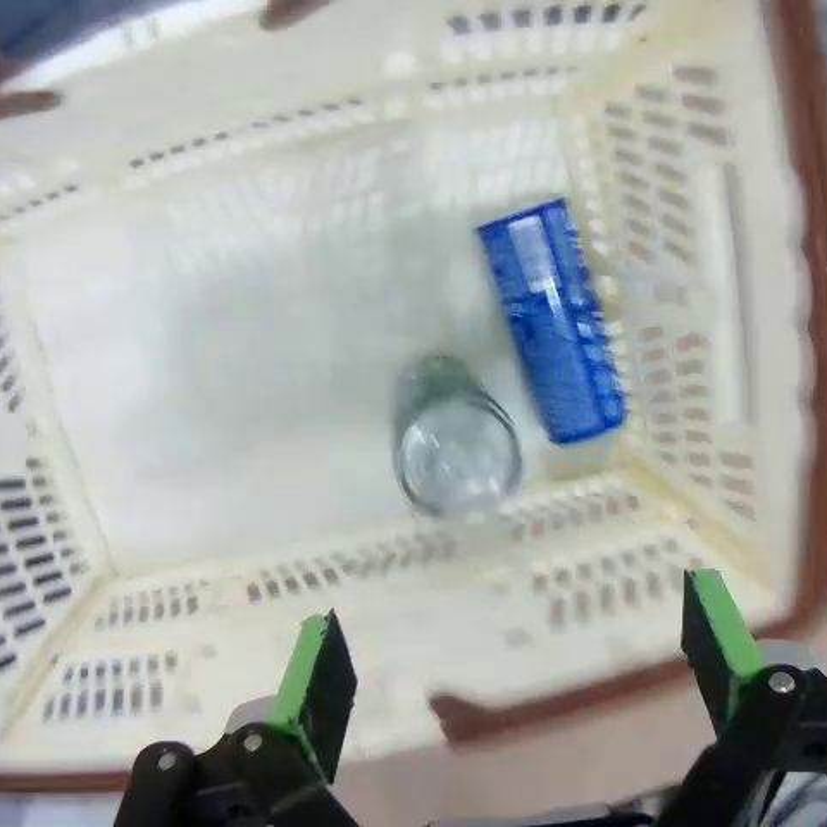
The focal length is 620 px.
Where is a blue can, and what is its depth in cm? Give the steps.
Location: (548, 323)
Edges: (520, 212), (593, 438)
Apparent size = √((593 − 520)² + (438 − 212)²) = 237 px
Actual size ≈ 12.8 cm
Distance = focal length × actual size / apparent size = 620 × 12.8 / 237 = 33.5 cm
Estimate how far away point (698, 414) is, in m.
0.282
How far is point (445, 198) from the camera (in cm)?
32.7
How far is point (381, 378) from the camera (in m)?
0.351
